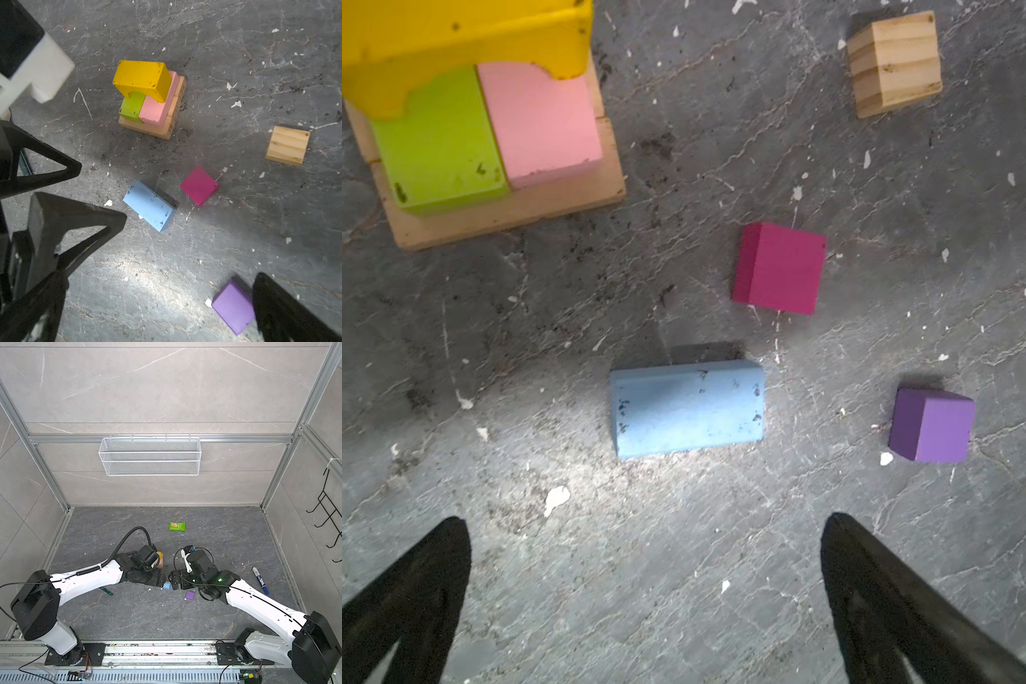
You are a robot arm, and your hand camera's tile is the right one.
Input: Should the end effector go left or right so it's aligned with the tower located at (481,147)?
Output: left
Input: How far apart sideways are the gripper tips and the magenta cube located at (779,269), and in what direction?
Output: 5.3 cm to the right
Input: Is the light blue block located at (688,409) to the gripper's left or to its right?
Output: right
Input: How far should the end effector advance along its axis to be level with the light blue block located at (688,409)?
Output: 5.7 cm
